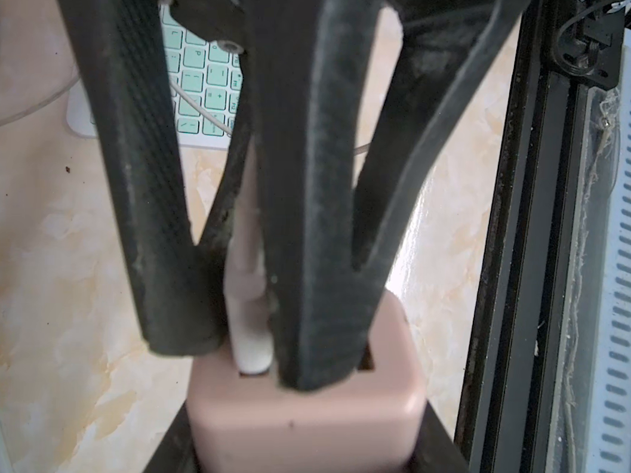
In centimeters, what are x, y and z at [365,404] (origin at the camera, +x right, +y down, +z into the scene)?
(0.8, 2.5, 6.9)

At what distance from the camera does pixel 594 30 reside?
339 mm

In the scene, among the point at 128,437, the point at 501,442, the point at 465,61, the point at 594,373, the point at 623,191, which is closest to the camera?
the point at 465,61

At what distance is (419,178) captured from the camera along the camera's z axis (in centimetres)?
6.2

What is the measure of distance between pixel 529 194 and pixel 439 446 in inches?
11.75

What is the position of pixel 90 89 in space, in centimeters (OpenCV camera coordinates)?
(-3.2, -2.0, 5.3)

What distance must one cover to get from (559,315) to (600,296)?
40 millimetres

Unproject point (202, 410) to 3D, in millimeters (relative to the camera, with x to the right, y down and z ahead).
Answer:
(-19, 26, 69)

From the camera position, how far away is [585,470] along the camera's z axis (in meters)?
0.31

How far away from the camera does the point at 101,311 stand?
0.25m

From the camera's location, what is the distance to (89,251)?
9.80 inches

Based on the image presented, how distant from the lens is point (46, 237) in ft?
0.80

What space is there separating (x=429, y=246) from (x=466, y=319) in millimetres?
55

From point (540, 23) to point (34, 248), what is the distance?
432 millimetres

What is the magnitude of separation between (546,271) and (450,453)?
0.29 meters

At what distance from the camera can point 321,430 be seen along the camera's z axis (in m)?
0.07

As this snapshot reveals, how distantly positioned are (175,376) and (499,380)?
0.740ft

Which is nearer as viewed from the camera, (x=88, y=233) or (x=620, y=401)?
(x=88, y=233)

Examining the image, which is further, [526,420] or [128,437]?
[526,420]

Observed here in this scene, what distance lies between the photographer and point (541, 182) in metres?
0.33

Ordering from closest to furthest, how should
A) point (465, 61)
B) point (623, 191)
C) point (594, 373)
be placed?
point (465, 61) < point (594, 373) < point (623, 191)

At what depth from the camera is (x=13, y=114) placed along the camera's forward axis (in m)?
0.24

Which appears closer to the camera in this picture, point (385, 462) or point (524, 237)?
point (385, 462)
